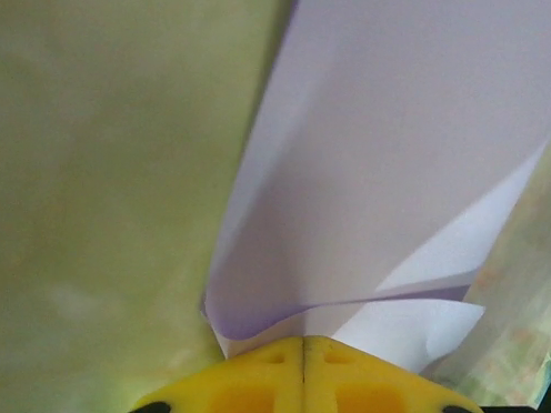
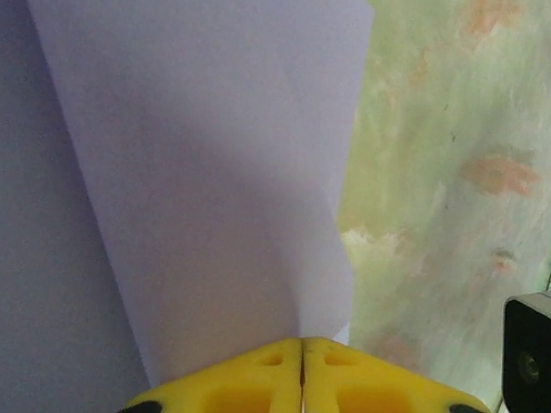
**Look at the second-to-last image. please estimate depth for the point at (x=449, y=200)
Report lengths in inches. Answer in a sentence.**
I'd estimate 4 inches.

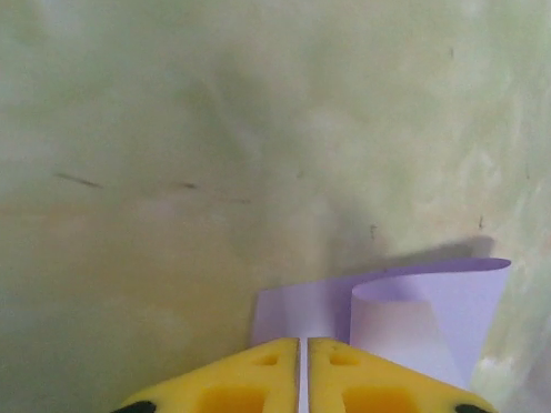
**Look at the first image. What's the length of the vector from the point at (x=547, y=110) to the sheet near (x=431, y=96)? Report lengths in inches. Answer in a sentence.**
That's roughly 3 inches.

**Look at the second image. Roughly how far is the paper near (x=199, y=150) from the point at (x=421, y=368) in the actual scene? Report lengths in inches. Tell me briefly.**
Around 7 inches, point to point.

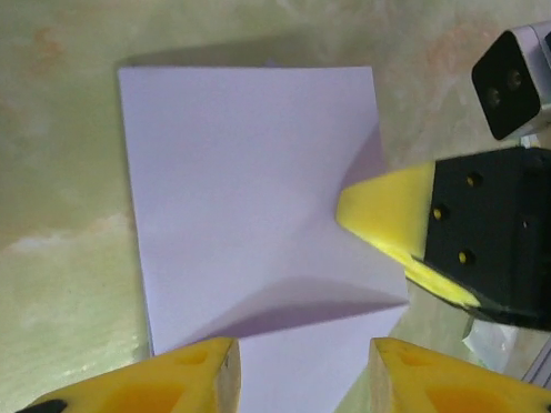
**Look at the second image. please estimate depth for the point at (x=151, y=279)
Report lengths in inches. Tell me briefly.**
Roughly 3 inches.

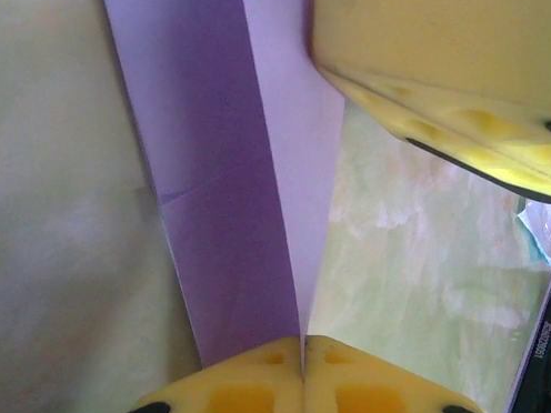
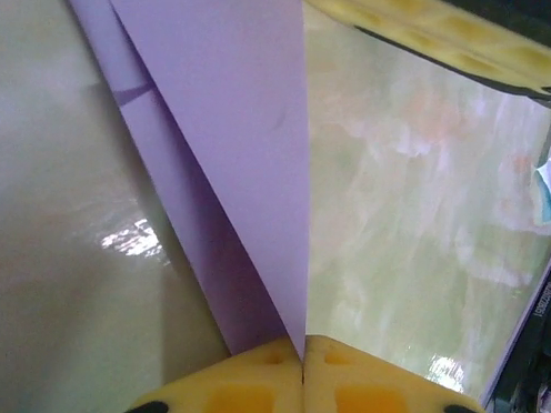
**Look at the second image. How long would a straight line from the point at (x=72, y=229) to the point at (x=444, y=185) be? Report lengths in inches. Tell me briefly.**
Roughly 6 inches in a straight line.

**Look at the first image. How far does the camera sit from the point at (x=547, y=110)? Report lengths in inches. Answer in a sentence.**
Its depth is about 5 inches.

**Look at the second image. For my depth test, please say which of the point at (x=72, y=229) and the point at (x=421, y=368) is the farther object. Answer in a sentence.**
The farther one is the point at (x=421, y=368).

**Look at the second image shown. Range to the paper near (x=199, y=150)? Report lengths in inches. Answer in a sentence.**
It's 3 inches away.

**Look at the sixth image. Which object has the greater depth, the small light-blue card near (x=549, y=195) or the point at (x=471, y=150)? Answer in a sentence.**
The small light-blue card near (x=549, y=195) sits farther back.

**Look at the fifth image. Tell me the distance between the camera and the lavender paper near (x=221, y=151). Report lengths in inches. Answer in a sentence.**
It's roughly 3 inches from the lens.

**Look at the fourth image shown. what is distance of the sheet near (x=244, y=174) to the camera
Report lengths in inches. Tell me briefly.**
Estimated at 6 inches.

